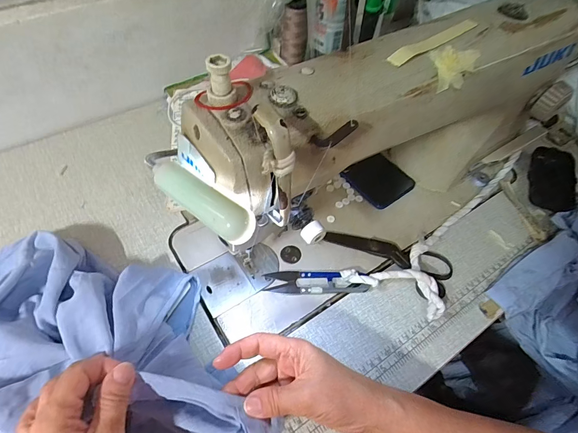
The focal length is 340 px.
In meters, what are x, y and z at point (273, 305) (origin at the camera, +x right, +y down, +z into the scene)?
(-0.017, 0.099, 0.377)

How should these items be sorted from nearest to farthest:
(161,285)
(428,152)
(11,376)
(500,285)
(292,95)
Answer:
1. (292,95)
2. (11,376)
3. (161,285)
4. (500,285)
5. (428,152)

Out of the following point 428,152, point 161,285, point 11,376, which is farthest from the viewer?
point 428,152

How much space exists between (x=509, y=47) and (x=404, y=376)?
1.056 feet

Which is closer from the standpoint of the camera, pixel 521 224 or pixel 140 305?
pixel 140 305

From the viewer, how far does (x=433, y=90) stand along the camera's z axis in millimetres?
275

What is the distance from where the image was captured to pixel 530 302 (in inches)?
15.63

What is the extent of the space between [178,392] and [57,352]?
121mm

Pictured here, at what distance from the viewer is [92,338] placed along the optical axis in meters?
0.302

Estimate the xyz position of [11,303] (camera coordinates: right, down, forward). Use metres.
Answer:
(-0.278, 0.087, 0.344)

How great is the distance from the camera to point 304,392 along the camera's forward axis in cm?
26.6

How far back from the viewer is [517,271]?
16.06 inches

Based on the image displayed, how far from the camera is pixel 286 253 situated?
0.414 meters

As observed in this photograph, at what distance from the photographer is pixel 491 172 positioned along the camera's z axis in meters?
0.498

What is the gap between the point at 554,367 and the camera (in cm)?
42.6

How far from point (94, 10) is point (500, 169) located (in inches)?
22.86

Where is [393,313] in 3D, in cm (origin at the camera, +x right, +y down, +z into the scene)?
(11.6, 10.8, 37.9)

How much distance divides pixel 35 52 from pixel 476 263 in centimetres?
60.0

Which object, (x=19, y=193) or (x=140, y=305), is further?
(x=19, y=193)

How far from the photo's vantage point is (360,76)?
0.256 metres

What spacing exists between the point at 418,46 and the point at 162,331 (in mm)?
335

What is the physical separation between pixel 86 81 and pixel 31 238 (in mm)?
239

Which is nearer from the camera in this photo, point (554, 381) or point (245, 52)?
point (554, 381)
